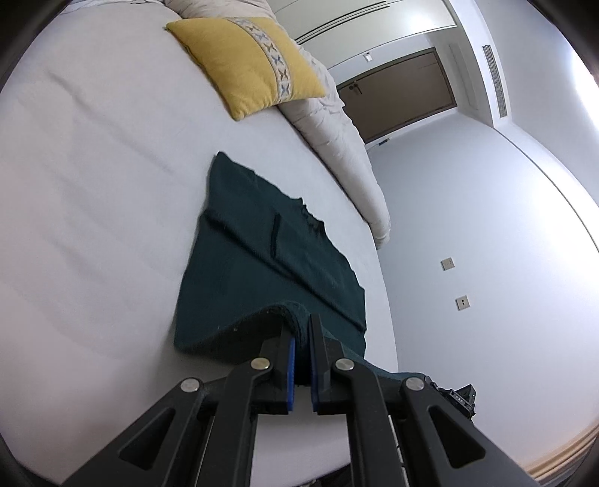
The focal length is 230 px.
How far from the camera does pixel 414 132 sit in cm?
240.9

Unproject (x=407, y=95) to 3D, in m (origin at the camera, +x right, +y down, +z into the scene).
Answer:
(1.341, -2.029, 2.077)

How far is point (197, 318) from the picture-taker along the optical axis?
0.701 feet

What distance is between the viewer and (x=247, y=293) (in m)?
0.29

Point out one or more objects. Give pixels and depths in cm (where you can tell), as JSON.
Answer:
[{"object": "green garment", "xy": [262, 262], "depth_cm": 33.8}, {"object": "bed", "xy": [94, 187]}]

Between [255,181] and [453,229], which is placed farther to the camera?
[453,229]

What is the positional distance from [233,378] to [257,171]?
0.43 meters

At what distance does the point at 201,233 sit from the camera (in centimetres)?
25.7

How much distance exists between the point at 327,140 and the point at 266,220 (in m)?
0.57

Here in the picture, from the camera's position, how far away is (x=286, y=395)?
0.07 metres

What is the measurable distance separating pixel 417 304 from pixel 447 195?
1047 mm

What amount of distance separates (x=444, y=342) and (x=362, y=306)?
105.9cm

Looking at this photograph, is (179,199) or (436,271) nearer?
(179,199)

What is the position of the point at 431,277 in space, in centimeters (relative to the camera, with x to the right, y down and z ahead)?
(98.1, 13.7, 149.8)

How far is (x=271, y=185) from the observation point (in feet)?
1.45

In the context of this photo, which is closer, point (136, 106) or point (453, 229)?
point (136, 106)

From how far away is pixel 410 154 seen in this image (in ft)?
7.44

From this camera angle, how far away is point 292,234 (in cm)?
44.2
